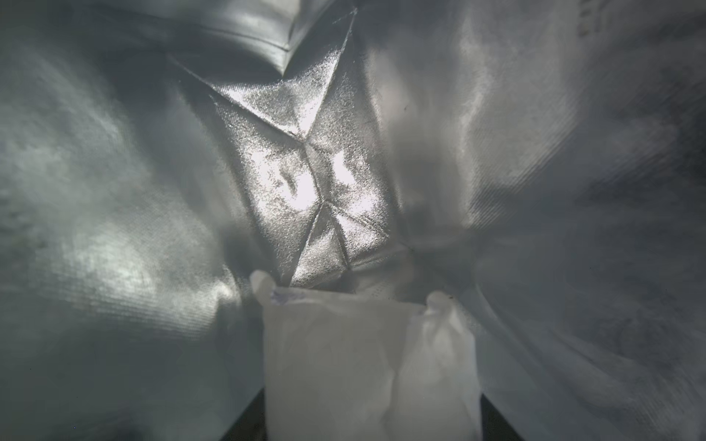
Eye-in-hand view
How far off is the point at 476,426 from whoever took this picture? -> ~0.062 m
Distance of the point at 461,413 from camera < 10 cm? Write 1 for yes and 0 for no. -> 1
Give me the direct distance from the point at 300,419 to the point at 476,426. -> ~0.044 m
